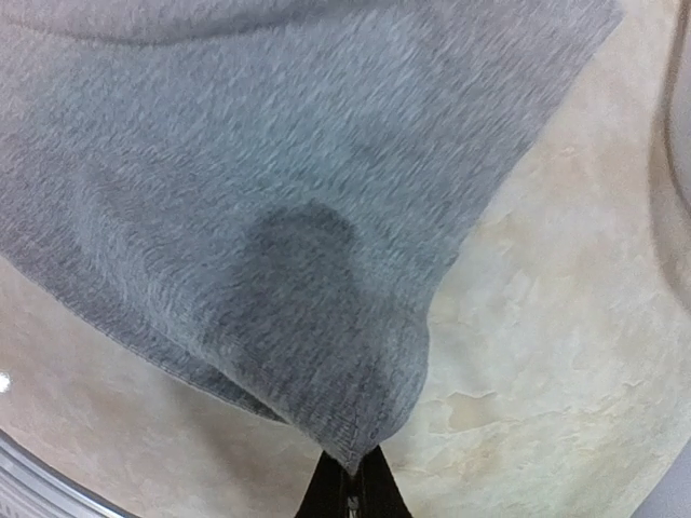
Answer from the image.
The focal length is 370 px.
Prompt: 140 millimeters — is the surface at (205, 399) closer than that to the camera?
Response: no

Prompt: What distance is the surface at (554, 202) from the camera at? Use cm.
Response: I'd estimate 17.8 centimeters.

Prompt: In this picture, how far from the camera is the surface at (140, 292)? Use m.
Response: Somewhere near 0.144 meters.

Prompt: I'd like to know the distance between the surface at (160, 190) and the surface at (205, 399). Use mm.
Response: About 111 millimeters, straight-line.

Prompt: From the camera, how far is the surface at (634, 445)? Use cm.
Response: Looks like 23.2 centimeters.

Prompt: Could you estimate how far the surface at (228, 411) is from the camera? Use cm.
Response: Somewhere near 18.1 centimeters.

